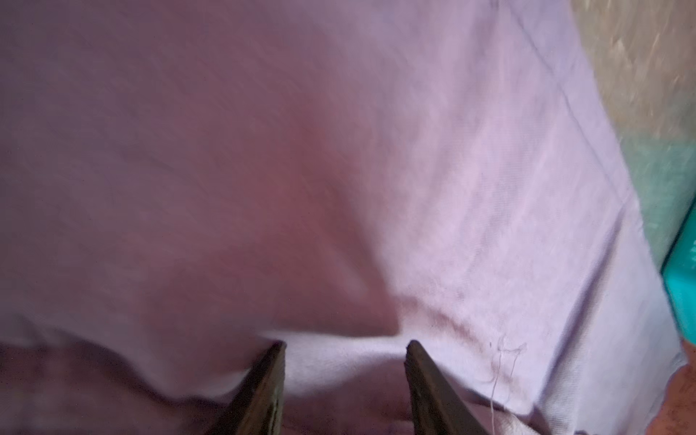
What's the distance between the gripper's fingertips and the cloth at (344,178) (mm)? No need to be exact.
64
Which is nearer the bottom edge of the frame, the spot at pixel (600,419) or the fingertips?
the spot at pixel (600,419)
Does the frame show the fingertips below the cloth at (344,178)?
yes
